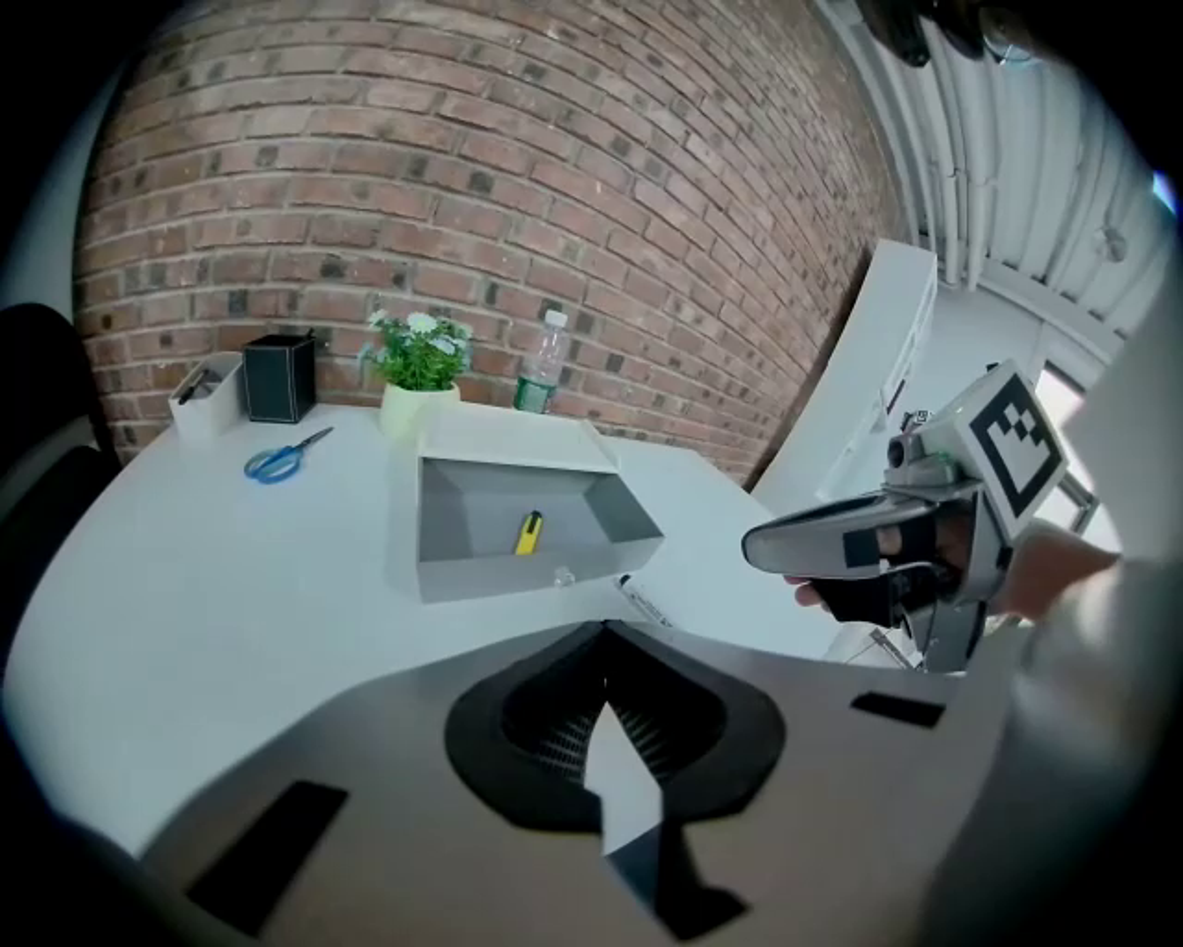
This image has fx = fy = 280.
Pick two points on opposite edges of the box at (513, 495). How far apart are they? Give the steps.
Physical size ≈ 24.8 cm
Opposite edges: (417, 507), (623, 482)
Size in pixels = √((623 − 417)² + (507 − 482)²) = 208 px
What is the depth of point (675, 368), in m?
0.69
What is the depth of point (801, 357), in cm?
92.5
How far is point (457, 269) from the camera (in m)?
0.37
